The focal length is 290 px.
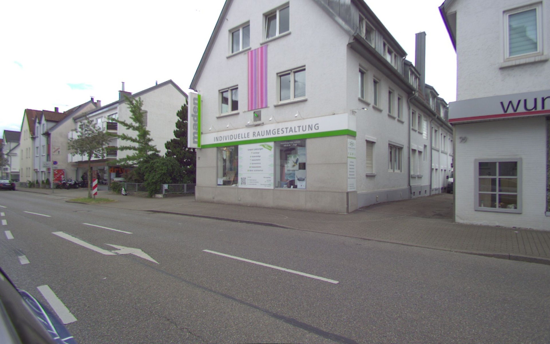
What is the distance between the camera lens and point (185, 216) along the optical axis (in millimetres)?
11686

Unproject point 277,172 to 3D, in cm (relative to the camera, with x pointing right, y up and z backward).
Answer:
(32, -7, -1350)

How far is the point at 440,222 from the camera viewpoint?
8753 millimetres

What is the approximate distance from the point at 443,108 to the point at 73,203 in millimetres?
33074

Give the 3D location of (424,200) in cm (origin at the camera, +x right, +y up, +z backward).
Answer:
(958, -177, -1787)

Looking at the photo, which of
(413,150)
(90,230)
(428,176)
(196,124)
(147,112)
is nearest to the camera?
(90,230)

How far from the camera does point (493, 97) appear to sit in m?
7.76

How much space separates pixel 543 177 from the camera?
24.6 feet

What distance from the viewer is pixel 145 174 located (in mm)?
20849

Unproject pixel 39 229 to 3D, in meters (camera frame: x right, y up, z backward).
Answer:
(-6.79, -1.67, -8.40)

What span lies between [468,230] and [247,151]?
967 cm

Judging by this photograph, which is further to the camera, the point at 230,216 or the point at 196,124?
the point at 196,124

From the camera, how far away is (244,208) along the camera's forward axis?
1339cm

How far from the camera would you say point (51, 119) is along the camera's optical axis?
40.3 meters

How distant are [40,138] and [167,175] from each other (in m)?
33.8

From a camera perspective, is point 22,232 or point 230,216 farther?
point 230,216

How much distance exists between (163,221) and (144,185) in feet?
38.6

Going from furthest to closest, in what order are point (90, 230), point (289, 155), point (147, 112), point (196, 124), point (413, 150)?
point (147, 112) → point (413, 150) → point (196, 124) → point (289, 155) → point (90, 230)

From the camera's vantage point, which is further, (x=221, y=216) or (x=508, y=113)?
(x=221, y=216)

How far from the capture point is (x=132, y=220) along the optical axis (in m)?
10.4

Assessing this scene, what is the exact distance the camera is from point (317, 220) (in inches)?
392

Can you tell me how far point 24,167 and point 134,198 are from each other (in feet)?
129

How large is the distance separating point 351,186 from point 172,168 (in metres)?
13.9
